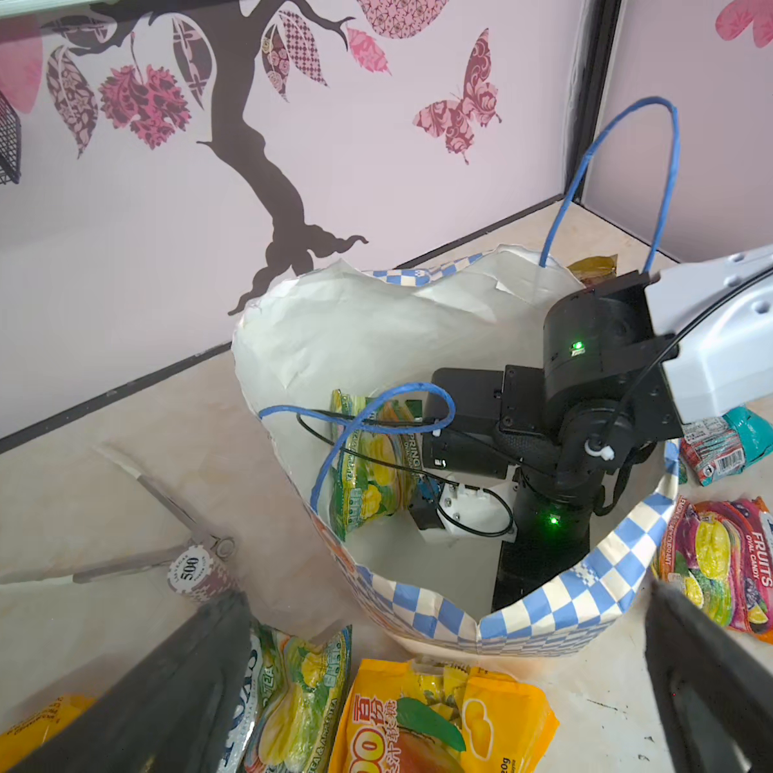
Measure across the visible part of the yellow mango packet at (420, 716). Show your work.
Real size ≈ 16.3 cm
Opposite edges: (341, 716), (554, 716)
Apparent size = 554 - 341 = 213 px
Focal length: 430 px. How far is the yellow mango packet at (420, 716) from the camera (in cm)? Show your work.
Depth = focal length * real size / apparent size = 430 * 16.3 / 213 = 32.9 cm
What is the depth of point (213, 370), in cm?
64.2
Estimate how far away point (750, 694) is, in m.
0.065
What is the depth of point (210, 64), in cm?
50.3
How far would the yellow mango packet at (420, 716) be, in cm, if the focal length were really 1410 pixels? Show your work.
Depth = focal length * real size / apparent size = 1410 * 16.3 / 213 = 107.9 cm
